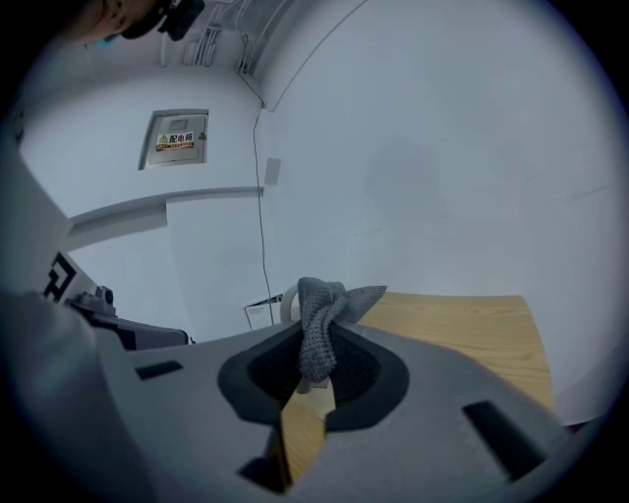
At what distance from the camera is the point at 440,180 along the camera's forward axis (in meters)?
0.322

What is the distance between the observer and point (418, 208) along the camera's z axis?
0.393m

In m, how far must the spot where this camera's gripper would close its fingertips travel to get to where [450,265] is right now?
0.465

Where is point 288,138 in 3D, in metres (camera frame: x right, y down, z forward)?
(-0.185, -0.720, 0.827)

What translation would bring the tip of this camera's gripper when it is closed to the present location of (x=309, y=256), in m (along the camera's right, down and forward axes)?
(-0.039, -0.001, 0.770)

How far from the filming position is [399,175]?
0.413 metres

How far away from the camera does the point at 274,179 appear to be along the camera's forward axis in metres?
1.015

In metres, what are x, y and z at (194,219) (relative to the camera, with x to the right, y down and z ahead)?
(-0.764, -0.179, 0.759)

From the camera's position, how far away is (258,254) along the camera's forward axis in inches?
39.02

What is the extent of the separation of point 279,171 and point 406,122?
85.8cm

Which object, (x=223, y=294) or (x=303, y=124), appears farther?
(x=223, y=294)

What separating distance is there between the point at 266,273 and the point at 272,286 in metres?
0.104

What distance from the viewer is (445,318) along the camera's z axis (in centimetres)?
27.3

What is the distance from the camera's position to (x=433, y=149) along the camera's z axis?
1.018ft

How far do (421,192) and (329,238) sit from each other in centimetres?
44.4

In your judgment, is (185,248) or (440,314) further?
(185,248)

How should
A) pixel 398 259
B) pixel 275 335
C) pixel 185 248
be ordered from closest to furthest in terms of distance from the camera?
pixel 275 335 < pixel 398 259 < pixel 185 248

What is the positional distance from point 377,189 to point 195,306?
1.131 metres

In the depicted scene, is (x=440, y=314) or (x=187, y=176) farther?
(x=187, y=176)

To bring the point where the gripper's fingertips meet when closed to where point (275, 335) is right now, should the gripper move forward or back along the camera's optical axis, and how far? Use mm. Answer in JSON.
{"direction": "back", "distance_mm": 26}

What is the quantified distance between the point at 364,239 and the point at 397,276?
191 millimetres

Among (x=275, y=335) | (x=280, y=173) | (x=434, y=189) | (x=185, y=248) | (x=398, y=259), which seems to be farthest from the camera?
(x=280, y=173)

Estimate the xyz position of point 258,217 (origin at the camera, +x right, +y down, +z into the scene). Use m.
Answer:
(-0.416, -0.221, 1.015)

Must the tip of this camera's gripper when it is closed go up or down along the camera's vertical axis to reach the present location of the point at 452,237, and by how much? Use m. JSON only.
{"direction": "up", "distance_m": 0.084}

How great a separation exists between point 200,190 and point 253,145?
0.535 m

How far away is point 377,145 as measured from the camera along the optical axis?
17.22 inches

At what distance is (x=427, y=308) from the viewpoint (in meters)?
0.342
